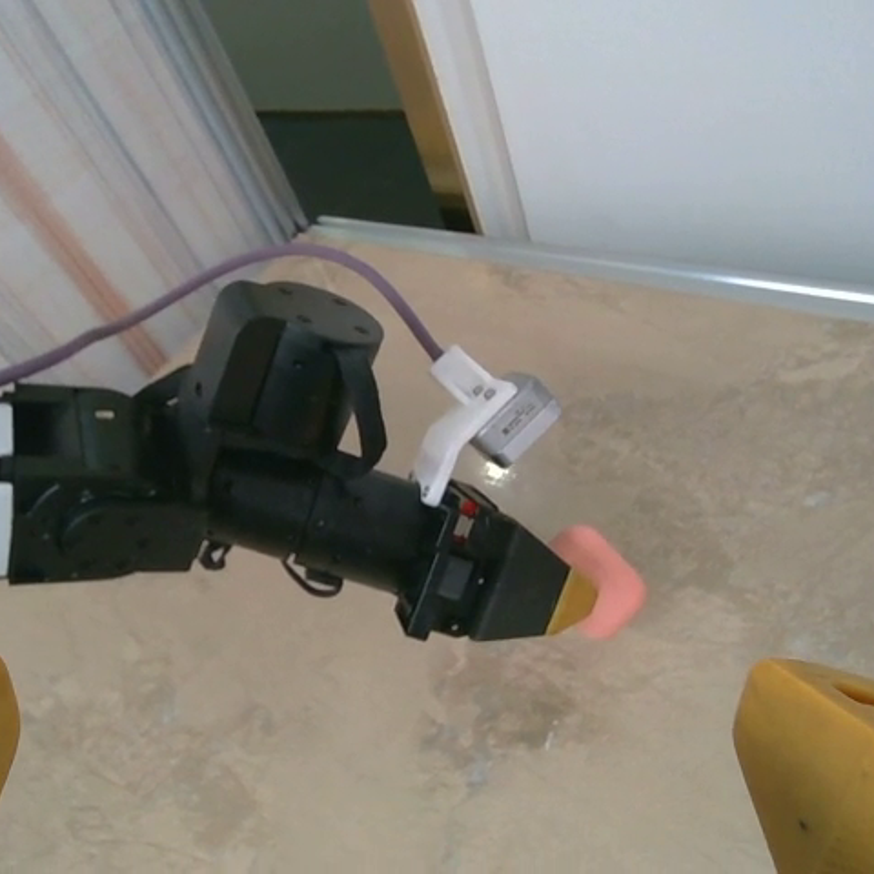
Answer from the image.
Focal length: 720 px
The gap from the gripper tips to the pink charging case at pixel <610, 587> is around 30.4 cm.
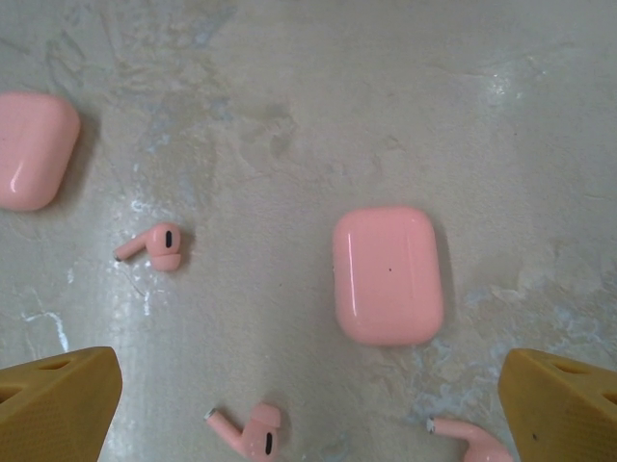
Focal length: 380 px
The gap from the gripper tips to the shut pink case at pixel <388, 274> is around 7.2 cm.
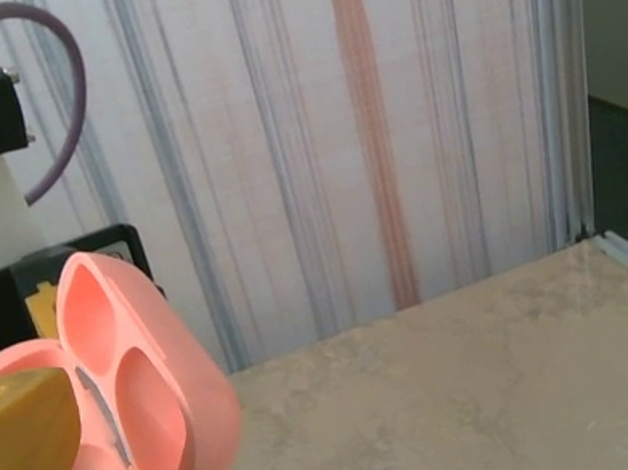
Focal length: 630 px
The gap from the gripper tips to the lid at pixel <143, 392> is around 4.2 cm.
